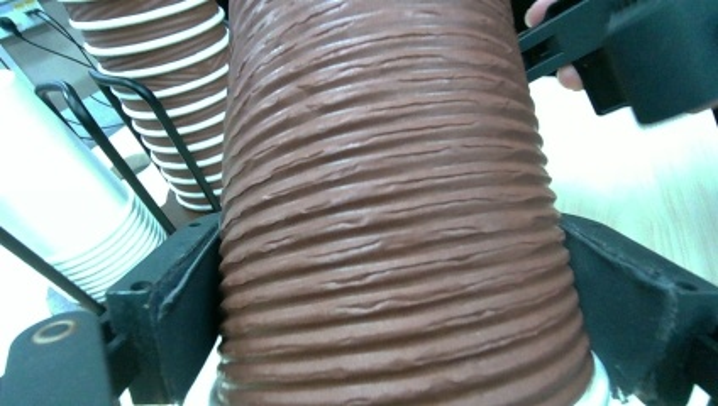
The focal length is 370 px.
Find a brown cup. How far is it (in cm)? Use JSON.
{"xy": [398, 210], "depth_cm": 5.3}
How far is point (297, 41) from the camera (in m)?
0.06
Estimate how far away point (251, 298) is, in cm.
6.1
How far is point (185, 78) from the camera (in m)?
0.23
